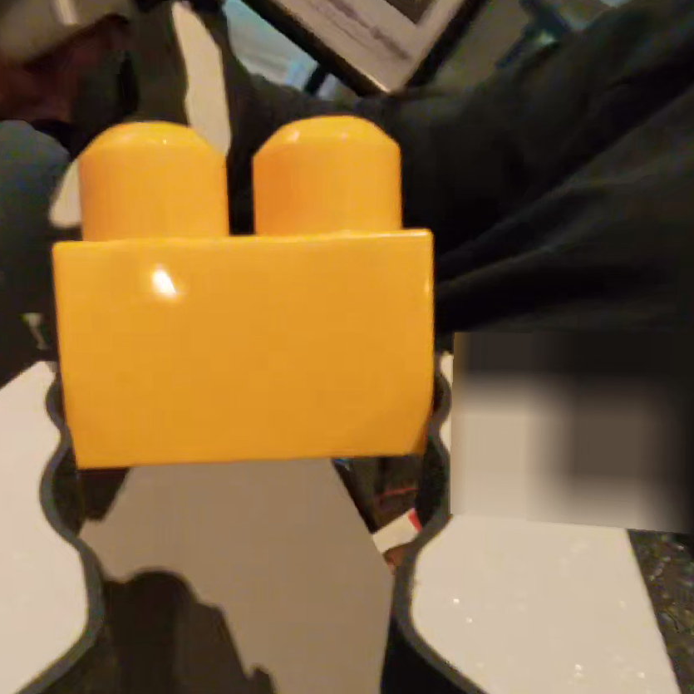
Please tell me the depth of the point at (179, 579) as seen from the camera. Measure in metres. The camera is 0.211 metres from the point at (179, 579).
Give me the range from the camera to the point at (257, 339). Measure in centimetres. I'd say 11.2 centimetres.
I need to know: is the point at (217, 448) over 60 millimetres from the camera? Yes.
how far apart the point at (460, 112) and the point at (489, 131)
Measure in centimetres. It's about 2.8 centimetres.
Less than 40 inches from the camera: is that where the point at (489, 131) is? Yes.
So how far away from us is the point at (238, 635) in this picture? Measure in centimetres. 21.0 centimetres, roughly.
